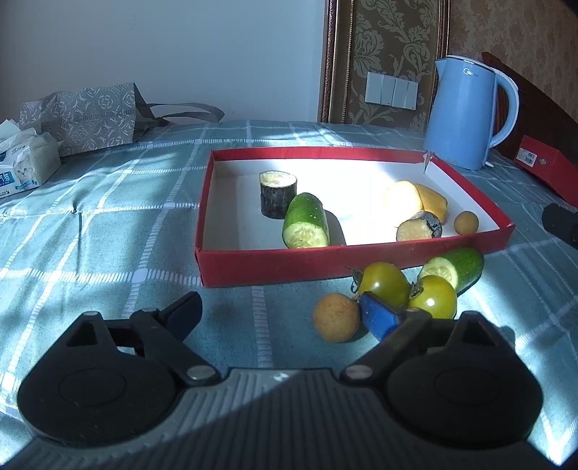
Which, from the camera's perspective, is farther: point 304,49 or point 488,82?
point 304,49

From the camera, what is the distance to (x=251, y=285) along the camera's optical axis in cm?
18.4

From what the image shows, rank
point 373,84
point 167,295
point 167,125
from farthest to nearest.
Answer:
point 373,84 → point 167,125 → point 167,295

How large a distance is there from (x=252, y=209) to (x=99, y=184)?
0.755ft

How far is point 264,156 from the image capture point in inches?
12.79

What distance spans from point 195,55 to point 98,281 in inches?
25.37

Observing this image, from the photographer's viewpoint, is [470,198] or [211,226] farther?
[470,198]

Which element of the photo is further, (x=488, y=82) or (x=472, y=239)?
(x=488, y=82)

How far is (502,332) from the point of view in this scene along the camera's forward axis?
148 millimetres

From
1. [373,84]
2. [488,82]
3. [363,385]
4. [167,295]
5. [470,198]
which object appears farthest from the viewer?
[373,84]

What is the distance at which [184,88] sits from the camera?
0.62m

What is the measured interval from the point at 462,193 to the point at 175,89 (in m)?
0.70

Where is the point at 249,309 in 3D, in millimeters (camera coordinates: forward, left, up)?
(169, 21, -51)

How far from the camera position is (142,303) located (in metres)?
0.16

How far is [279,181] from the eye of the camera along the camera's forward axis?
0.784 feet

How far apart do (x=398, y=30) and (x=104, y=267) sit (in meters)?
0.84

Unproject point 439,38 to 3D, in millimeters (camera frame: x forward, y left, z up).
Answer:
(553, -482, 582)

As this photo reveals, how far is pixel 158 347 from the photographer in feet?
0.22

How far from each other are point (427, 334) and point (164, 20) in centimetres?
81.5

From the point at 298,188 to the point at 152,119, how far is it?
0.43 metres

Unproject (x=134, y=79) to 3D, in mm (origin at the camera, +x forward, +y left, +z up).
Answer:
(579, 405, 416)

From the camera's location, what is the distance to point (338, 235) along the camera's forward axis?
0.24 m

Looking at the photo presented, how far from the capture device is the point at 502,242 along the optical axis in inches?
8.63
